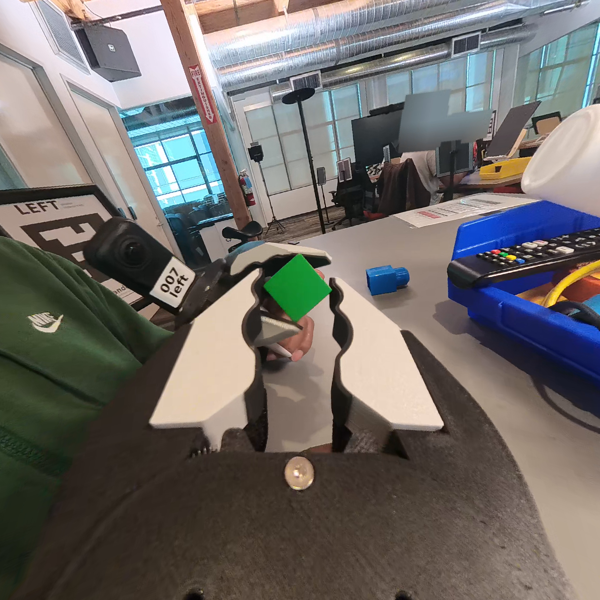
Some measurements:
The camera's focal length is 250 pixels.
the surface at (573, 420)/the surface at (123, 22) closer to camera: the surface at (573, 420)
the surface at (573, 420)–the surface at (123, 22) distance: 510 centimetres
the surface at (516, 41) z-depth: 497 centimetres
